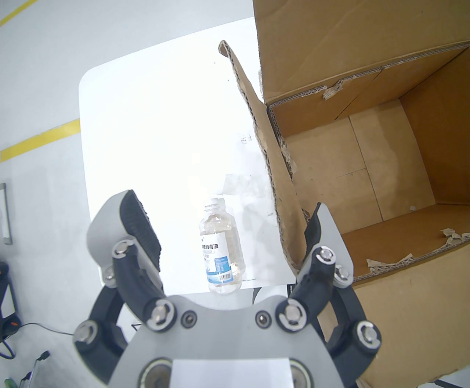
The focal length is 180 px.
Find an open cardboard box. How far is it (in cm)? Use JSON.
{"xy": [385, 165], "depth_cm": 32.9}
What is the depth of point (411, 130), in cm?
32.1
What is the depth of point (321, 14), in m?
0.135
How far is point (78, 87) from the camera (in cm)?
113.3
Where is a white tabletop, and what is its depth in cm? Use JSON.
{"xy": [147, 128], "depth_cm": 40.2}
